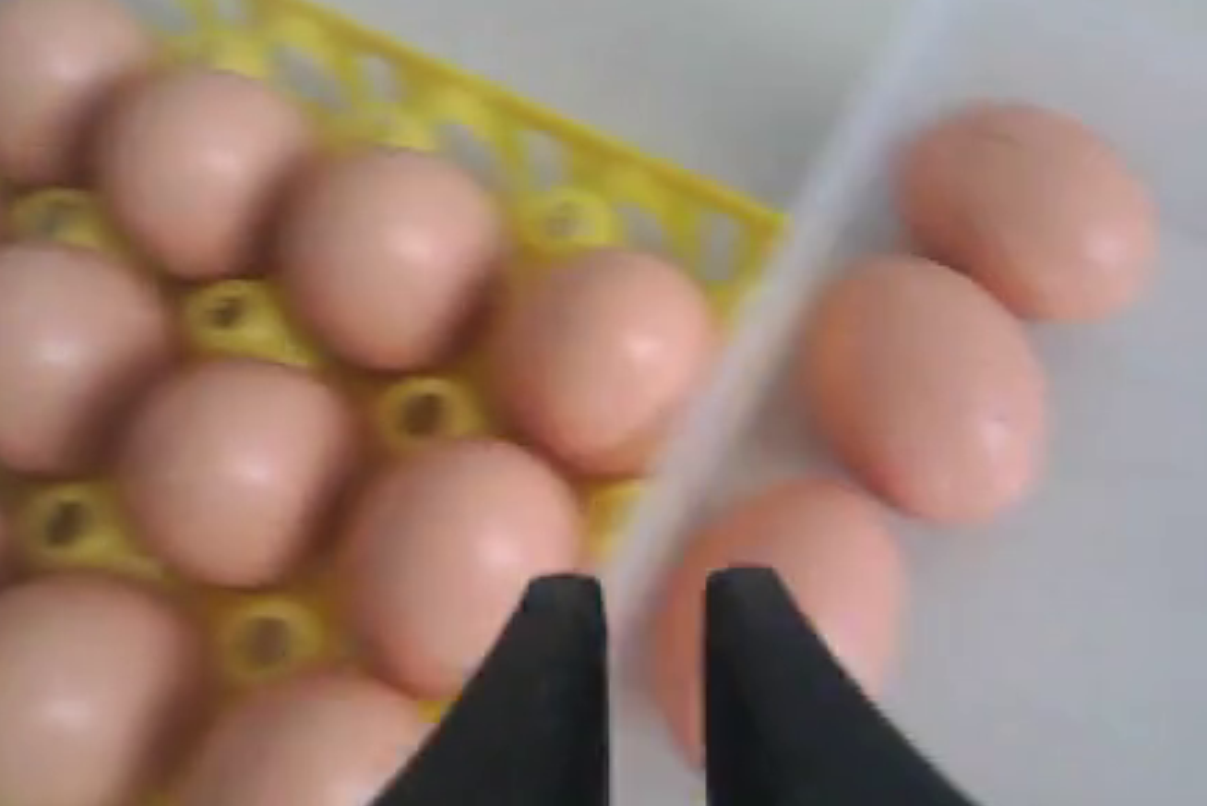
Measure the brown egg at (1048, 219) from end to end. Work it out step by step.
Real size ≈ 5.5 cm
Edges: (920, 134), (1146, 284)
Size in pixels = √((1146 - 920)² + (284 - 134)²) = 271 px
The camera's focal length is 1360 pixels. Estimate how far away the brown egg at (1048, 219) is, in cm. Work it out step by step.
Depth = focal length · real size / size in pixels = 1360 · 5.5 / 271 = 27.6 cm
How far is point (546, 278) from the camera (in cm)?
25.0
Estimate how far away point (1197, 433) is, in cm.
29.0
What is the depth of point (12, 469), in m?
0.26
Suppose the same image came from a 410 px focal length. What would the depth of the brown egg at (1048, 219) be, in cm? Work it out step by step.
Depth = focal length · real size / size in pixels = 410 · 5.5 / 271 = 8.3 cm
